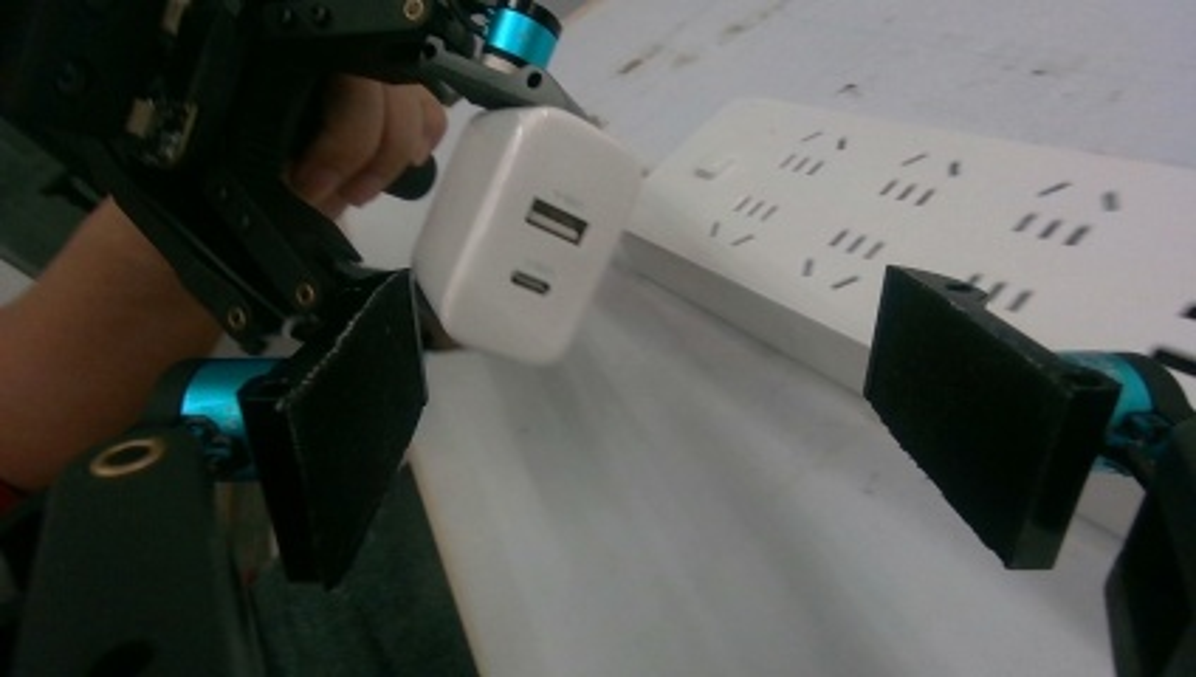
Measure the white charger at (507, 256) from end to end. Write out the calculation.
Physical size ~ 4.7 cm
Endpoints: (466, 345), (573, 118)
Size in the image = sqrt((573 - 466)**2 + (345 - 118)**2) = 251 px
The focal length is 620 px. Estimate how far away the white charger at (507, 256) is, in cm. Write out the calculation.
Distance from the camera = focal length * physical size / size in the image = 620 * 4.7 / 251 = 11.6 cm
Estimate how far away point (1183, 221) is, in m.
0.15
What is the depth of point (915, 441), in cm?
9.8
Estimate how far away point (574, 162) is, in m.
0.11
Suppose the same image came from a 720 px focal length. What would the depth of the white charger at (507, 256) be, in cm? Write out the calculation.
Distance from the camera = focal length * physical size / size in the image = 720 * 4.7 / 251 = 13.5 cm
